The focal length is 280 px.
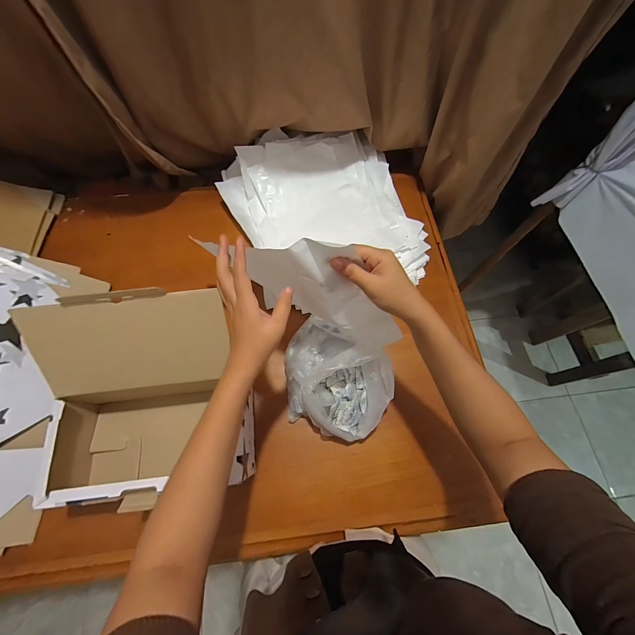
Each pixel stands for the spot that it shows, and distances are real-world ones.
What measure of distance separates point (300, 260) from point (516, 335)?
1.402 meters

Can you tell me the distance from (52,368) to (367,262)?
1.562 ft

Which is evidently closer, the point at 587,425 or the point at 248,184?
the point at 248,184

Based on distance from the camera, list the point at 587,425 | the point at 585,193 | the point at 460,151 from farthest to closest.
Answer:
the point at 587,425 → the point at 585,193 → the point at 460,151

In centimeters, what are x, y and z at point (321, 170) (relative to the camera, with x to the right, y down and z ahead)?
(1.0, -35.5, 68.9)

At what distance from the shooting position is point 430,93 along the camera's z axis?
572mm

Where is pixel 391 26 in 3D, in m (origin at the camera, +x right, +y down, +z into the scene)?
(0.124, -0.488, 0.477)

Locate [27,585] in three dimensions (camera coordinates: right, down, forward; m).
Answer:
(-0.439, 0.405, 0.431)

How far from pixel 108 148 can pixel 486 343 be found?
1549 mm

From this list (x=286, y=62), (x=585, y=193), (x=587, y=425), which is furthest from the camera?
(x=587, y=425)

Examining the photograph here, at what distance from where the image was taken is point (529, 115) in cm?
55.1

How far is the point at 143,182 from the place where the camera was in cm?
75.2

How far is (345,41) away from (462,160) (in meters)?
0.320

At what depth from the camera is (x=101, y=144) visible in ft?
2.228

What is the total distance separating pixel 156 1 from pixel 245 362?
55.9cm

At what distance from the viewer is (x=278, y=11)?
40.3cm

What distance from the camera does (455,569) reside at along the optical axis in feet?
3.065

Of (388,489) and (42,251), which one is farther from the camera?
(42,251)

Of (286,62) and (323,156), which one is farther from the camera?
(323,156)

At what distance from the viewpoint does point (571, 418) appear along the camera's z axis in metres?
1.184

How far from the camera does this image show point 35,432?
18.72 inches

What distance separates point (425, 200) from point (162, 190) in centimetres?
67.5

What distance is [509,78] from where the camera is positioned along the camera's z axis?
1.499 feet
